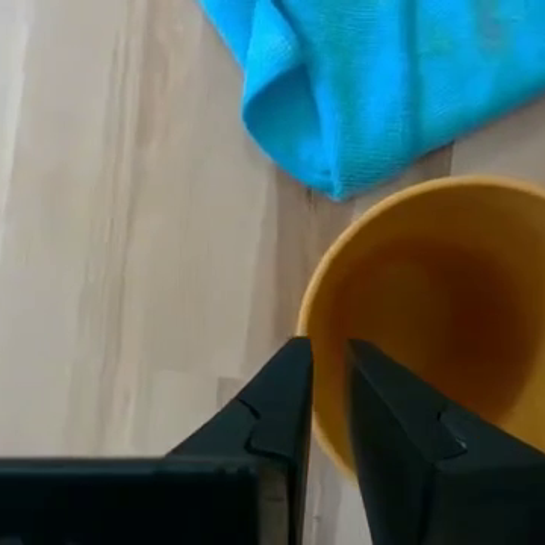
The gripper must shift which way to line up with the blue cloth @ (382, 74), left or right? right
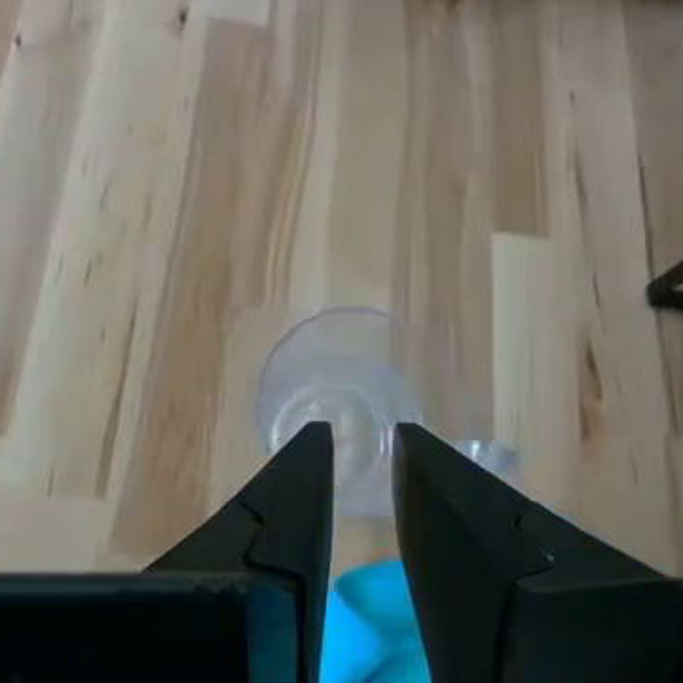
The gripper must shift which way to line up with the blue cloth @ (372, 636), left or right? right
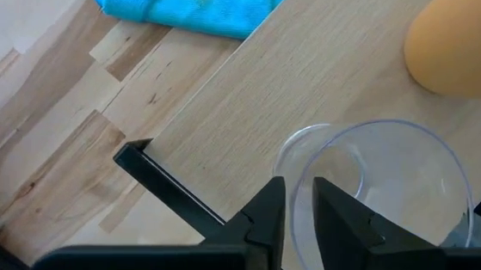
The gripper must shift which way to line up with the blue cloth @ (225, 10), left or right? left
